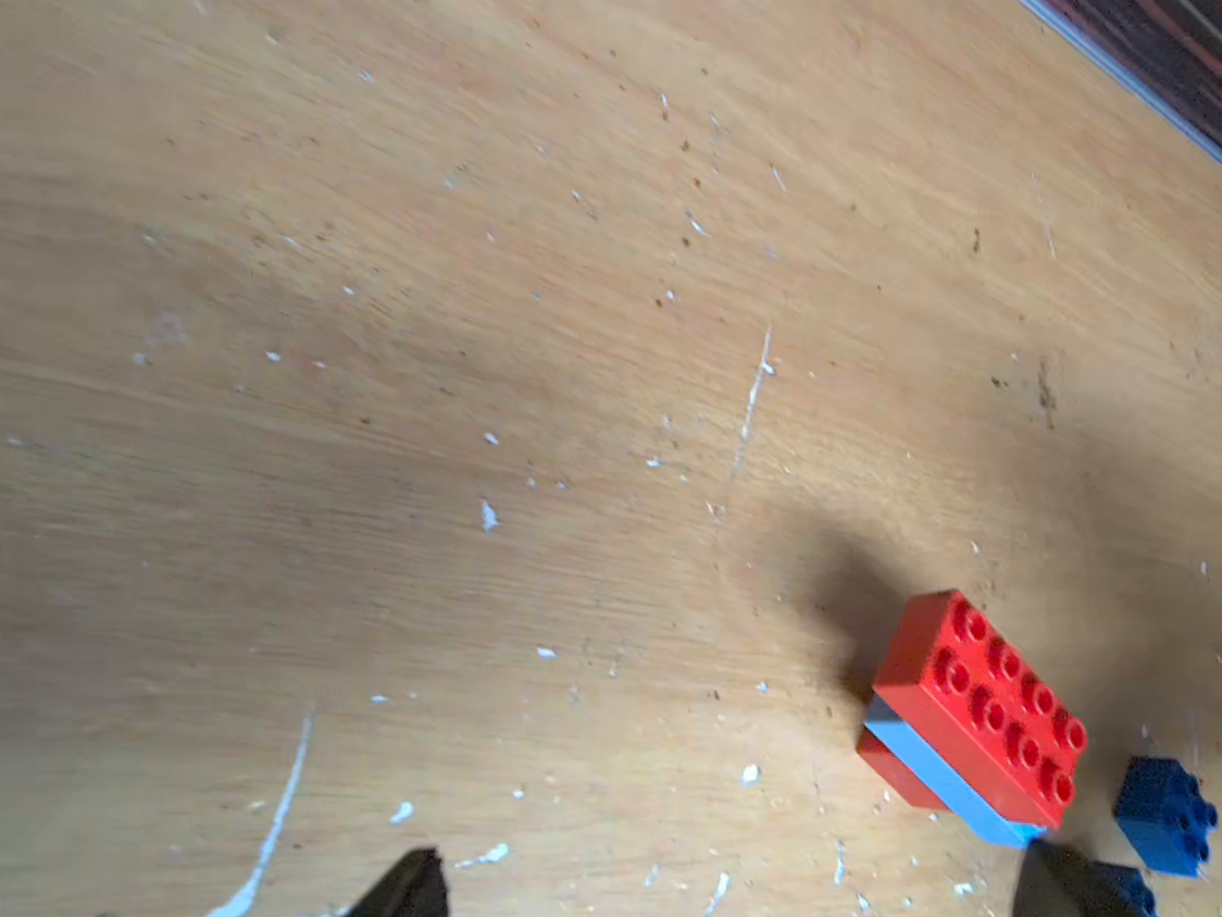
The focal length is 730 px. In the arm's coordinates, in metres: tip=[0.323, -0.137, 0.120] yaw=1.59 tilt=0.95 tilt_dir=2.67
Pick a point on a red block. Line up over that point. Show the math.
Red block: at (962, 688)
Going straight down, the gripper lands at: (472, 811)
Gap right in the image ≈ 0.114 m
Gap up in the image ≈ 0.028 m
Image right, in the arm's axes = (cos(yaw), sin(yaw)) = (cos(1.59), sin(1.59)) = (-0.019, 1.000)
Image up, in the arm's axes = (-sin(yaw), cos(yaw)) = (-1.000, -0.019)
Move = gap right * image right + gap up * image up = 0.114 * (-0.019, 1.000) + 0.028 * (-1.000, -0.019) = (-0.030, 0.113) m
New position = tip + move = (0.323, -0.137) + (-0.030, 0.113) = (0.293, -0.024) m
Distance to move = sqrt((-0.030)^2 + 0.113^2) = 0.117 m
Already lined up (within 0.02 m)? 0.117 >= 0.02, so no
